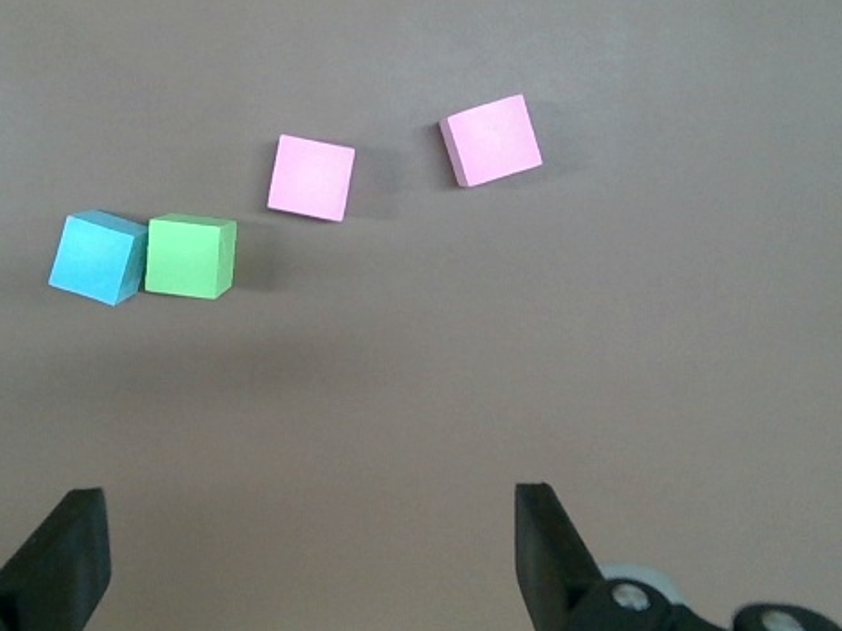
Q: If a scanner bar swept this photo starting at its right side, which would it pass over later, the green foam cube near (x=189, y=248) or the light pink block near (x=491, y=142)?
A: the green foam cube
Q: Suppose the light pink block near (x=491, y=142) stays put and the green foam cube near (x=189, y=248) is blown away from it. Would the green foam cube near (x=189, y=248) drift to the right in the photo?
A: no
